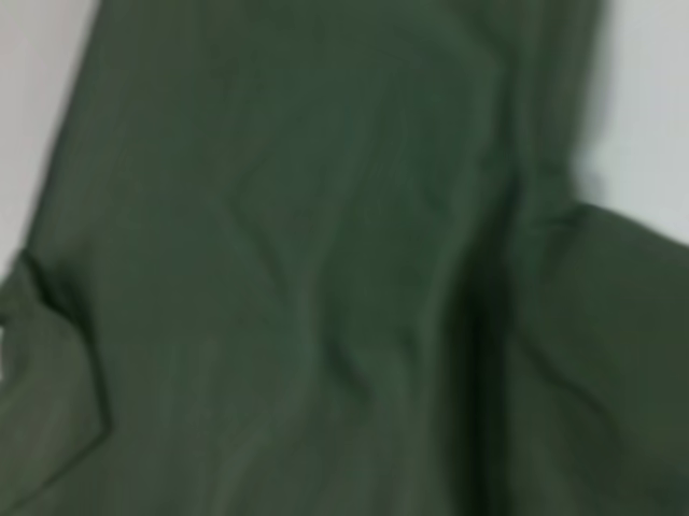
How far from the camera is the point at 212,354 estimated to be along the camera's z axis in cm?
41.4

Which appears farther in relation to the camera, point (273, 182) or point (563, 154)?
point (273, 182)

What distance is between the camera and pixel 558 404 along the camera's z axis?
0.274m

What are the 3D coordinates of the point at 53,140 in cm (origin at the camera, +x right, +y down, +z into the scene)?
(-30.5, -12.3, 67.5)

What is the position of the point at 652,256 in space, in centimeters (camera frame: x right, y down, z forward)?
(12.5, -0.1, 27.2)

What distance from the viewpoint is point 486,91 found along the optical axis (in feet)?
1.143

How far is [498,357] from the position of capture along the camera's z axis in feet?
0.970

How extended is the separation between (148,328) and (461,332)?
25.1cm

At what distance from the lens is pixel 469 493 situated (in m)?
0.283

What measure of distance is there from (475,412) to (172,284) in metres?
0.256

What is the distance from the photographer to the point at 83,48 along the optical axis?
70.9 cm

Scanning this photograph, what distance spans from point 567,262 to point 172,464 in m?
0.264

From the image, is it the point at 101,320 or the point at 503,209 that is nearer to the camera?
the point at 503,209

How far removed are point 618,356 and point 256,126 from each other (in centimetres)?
29.9

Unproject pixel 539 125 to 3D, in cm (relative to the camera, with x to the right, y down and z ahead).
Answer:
(9.2, -6.6, 31.9)

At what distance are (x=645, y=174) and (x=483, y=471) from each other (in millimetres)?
146

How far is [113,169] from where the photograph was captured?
1.886ft

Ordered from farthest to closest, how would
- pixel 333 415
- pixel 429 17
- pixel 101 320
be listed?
pixel 101 320 > pixel 429 17 > pixel 333 415

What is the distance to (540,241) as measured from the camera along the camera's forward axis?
0.301 meters

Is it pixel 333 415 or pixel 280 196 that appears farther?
pixel 280 196

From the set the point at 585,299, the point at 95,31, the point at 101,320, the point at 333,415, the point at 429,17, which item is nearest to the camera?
the point at 585,299

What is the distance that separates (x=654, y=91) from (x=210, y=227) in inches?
11.51

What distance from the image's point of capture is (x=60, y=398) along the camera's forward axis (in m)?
0.497
